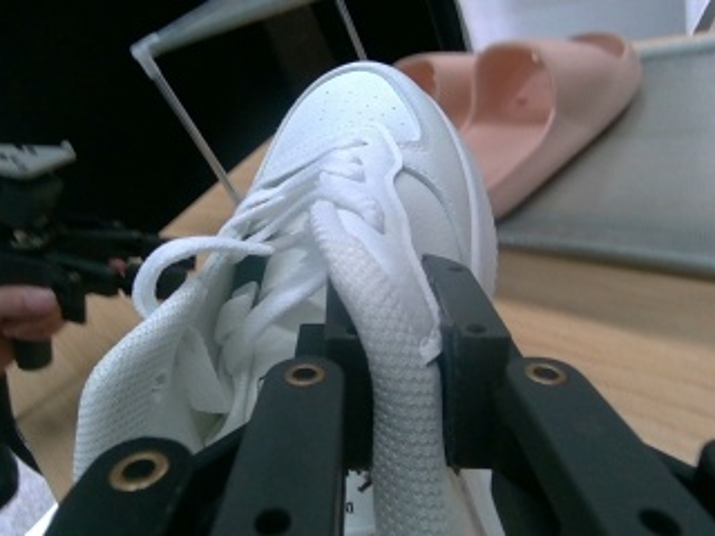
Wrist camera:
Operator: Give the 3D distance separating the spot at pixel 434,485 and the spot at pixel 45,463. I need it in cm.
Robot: 39.6cm
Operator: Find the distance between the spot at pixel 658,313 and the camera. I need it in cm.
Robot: 24.9cm
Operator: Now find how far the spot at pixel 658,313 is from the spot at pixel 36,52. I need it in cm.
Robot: 131.2cm
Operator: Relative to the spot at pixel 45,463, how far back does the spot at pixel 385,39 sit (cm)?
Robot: 115.0cm
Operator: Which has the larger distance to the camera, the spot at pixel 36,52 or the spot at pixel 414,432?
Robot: the spot at pixel 36,52
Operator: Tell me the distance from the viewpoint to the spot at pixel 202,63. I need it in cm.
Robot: 135.9cm
